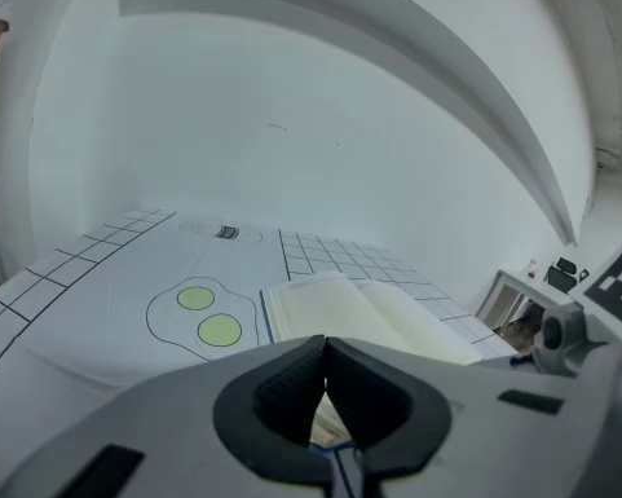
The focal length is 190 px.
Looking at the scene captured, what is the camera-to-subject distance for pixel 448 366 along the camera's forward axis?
0.057m

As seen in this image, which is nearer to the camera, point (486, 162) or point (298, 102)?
point (298, 102)

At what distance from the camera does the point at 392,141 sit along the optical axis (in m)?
0.543

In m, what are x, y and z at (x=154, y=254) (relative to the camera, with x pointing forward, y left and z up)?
(0.284, 0.263, -0.011)

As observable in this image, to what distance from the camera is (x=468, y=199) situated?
712 mm

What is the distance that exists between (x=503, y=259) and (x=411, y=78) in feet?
4.325

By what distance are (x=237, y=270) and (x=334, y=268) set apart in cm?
20.1

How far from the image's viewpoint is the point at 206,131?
42.6 centimetres

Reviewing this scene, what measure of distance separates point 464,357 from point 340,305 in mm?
197

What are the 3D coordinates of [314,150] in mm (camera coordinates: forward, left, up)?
(509, -9, 275)

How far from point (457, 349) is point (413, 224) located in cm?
55.6

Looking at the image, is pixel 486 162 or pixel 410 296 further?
pixel 486 162

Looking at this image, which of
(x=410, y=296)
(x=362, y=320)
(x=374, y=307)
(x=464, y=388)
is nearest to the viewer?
(x=464, y=388)

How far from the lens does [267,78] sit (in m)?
0.403

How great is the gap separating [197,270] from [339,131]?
1.642 feet

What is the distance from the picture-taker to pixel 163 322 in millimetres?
176

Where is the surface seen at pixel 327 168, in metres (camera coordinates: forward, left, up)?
(0.538, -0.047, 0.233)

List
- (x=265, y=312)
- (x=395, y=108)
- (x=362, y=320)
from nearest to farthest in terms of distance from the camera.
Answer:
1. (x=265, y=312)
2. (x=362, y=320)
3. (x=395, y=108)

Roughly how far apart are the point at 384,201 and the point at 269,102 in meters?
0.462

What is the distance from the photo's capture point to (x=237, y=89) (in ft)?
1.315

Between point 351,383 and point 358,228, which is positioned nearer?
point 351,383

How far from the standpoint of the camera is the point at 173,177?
0.450 meters

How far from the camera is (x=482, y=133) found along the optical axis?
598 mm
